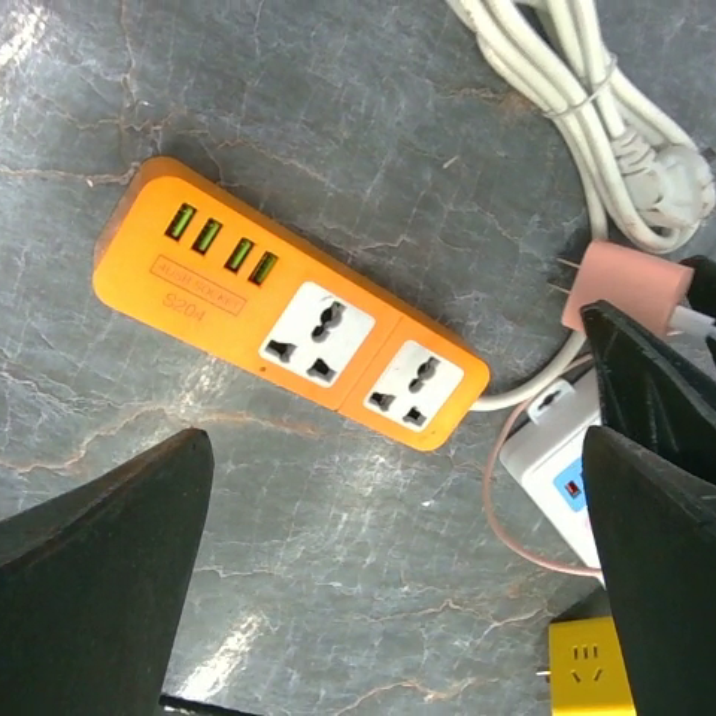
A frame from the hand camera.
camera to the white power strip near 539,455 distance pls
Tell me briefly.
Answer:
Its depth is about 32.0 cm.
Guess the length of the orange socket strip near 205,272. Tell me briefly.
Answer:
Around 15.8 cm, longest side.
Can I get the width of the orange socket strip near 205,272? Tell me briefly.
Answer:
I'd say 5.1 cm.
What depth would a depth sensor at the camera report for the orange socket strip near 205,272? Tell me briefly.
Answer:
The depth is 21.6 cm.
